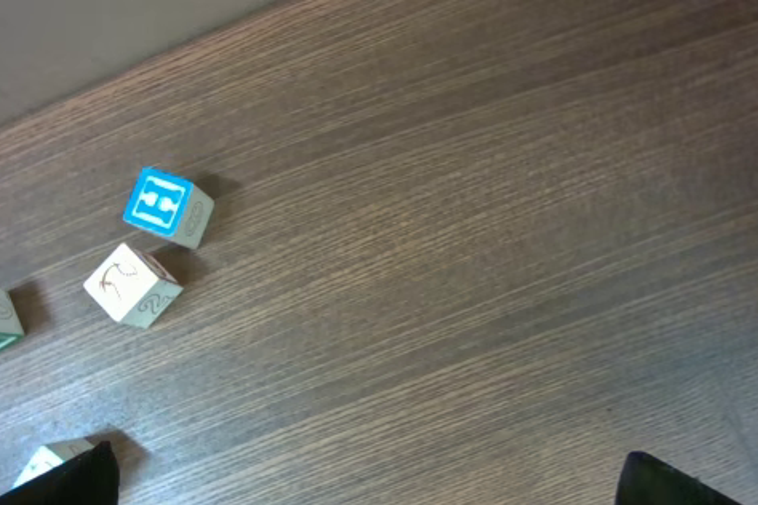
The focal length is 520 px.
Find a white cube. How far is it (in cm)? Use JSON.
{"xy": [133, 286], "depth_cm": 25.9}
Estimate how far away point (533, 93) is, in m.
0.288
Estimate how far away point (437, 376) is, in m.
0.267
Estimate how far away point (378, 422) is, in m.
0.266
